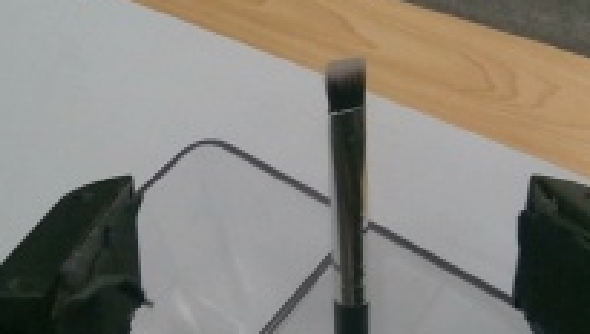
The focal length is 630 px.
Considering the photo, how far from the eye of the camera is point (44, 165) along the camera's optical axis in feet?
0.962

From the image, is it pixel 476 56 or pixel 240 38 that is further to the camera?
pixel 240 38

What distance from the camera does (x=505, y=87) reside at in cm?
32.8

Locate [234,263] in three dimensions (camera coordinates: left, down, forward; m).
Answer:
(0.017, 0.028, 0.177)

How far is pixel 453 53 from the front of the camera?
1.150 feet

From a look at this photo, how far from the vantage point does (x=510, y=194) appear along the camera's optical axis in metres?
0.256

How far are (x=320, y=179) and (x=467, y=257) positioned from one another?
7.0 cm

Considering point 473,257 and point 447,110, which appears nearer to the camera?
point 473,257

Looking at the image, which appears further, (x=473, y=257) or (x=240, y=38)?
(x=240, y=38)

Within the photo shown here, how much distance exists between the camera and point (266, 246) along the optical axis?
0.548 ft

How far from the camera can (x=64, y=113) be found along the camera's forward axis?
1.037 ft

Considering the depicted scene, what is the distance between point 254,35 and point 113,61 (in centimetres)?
8.7

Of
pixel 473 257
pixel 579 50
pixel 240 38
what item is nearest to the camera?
pixel 473 257

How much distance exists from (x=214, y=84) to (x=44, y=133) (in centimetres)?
8.8

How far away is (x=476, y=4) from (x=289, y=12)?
1.139m

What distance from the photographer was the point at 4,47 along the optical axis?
14.19 inches

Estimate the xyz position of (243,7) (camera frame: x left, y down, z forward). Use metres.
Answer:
(0.033, -0.101, 0.401)

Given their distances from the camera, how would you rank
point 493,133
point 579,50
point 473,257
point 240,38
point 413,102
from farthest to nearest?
point 579,50 → point 240,38 → point 413,102 → point 493,133 → point 473,257

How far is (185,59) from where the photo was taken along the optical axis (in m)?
0.336

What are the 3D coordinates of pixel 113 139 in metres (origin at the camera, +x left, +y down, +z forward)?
(0.088, -0.013, 0.300)

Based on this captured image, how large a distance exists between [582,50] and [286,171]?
3.918 ft

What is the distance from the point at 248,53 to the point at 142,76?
5.7cm

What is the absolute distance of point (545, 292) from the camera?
0.090 metres
